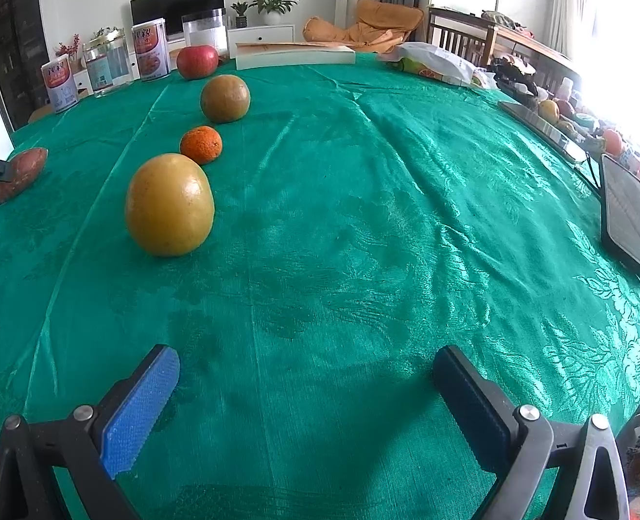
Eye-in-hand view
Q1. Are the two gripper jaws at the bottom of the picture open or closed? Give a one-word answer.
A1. open

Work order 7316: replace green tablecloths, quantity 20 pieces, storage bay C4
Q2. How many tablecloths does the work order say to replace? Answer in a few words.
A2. 20 pieces

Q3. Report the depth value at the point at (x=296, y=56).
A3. approx. 0.416 metres

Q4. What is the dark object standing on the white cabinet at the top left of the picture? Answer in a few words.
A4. a TV screen

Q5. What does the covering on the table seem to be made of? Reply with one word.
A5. fabric

